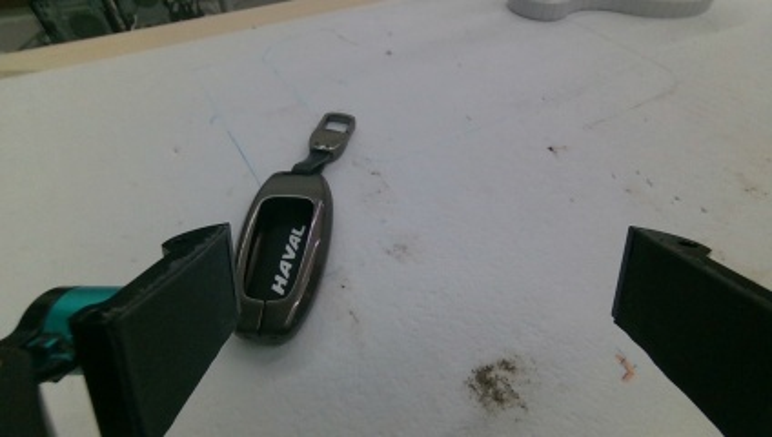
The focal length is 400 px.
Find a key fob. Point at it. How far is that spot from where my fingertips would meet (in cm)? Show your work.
Where the fingertips would meet: at (422, 241), depth: about 11.2 cm
Key fob: at (283, 250), depth: about 17.5 cm
Ahead = object depth - fingertip depth = 17.5 - 11.2 = 6.3 cm
Right of the fingertips: about -5.5 cm
Down from the fingertips: about 0.8 cm
Distance = sqrt(ahead^2 + right^2 + down^2) = sqrt(6.3^2 + (-5.5)^2 + 0.8^2) = 8.4 cm
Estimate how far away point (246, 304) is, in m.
0.15
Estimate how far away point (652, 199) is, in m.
0.22
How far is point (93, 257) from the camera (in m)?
0.18
